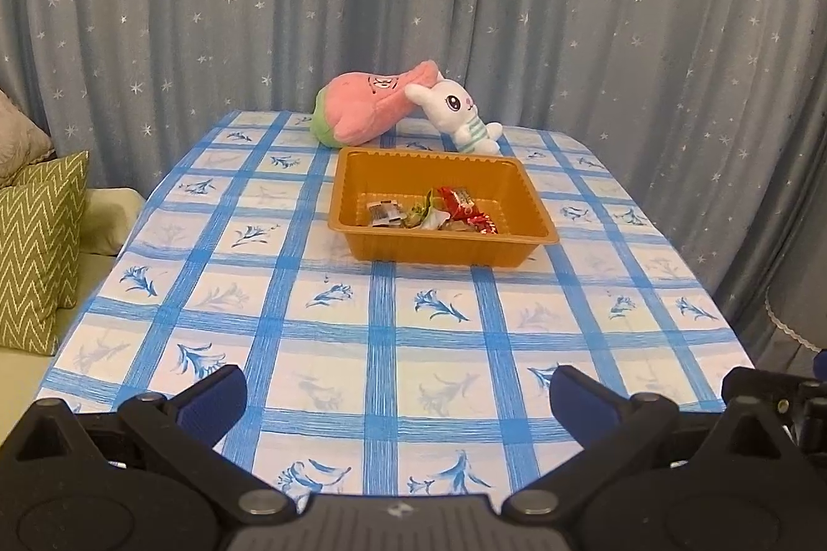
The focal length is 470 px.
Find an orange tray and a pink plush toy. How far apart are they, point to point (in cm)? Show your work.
Orange tray: pixel (368, 176), depth ≈ 66.9 cm
Pink plush toy: pixel (357, 108), depth ≈ 74.7 cm
Offset across the image ≈ 13.3 cm
Depth offset = 74.7 - 66.9 = 7.8 cm
Distance = sqrt(offset across the image^2 + depth offset^2) = sqrt(13.3^2 + 7.8^2) = 15.4 cm
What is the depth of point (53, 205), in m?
0.77
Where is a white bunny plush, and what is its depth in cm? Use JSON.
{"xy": [447, 105], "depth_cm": 74.1}
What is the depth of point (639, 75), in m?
0.95
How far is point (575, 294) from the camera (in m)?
0.54
